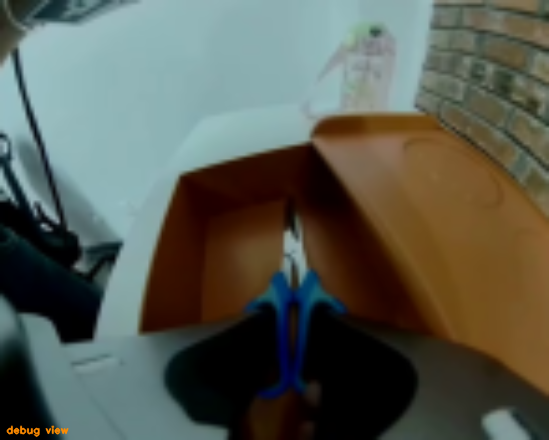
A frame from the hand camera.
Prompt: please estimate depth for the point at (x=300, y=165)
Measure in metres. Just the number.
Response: 0.155

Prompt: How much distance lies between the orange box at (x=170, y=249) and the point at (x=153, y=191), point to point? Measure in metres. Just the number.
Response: 0.186

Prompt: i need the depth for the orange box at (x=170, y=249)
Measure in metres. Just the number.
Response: 0.113

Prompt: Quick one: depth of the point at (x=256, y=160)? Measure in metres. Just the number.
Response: 0.147

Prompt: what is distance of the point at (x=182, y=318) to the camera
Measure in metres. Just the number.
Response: 0.111

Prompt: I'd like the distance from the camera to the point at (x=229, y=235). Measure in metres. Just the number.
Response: 0.170

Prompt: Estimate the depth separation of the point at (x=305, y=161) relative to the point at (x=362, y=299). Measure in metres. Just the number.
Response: 0.039

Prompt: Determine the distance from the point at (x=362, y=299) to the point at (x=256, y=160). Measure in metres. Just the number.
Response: 0.138

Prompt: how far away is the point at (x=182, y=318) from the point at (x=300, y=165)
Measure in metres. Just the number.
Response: 0.153

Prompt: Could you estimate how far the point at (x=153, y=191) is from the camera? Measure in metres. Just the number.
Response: 0.247

